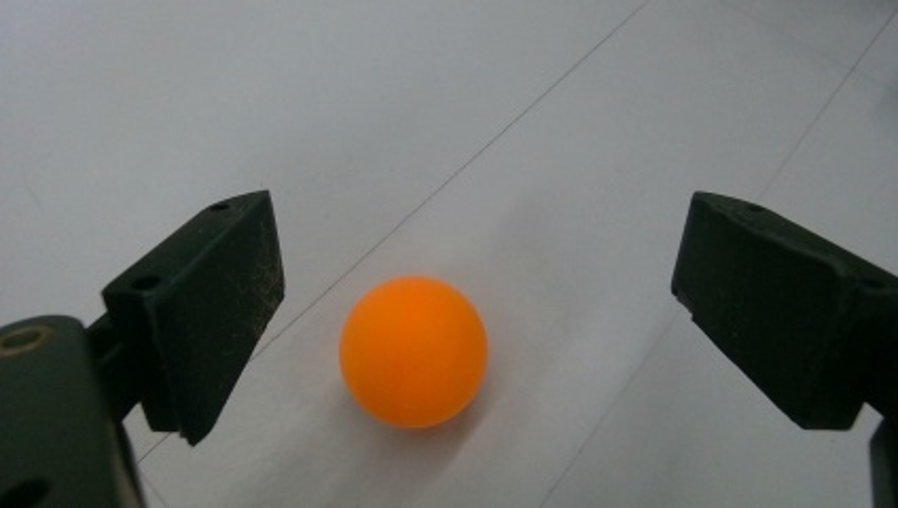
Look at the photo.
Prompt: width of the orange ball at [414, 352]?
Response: 3.8 cm

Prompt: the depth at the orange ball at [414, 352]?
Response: 11.0 cm

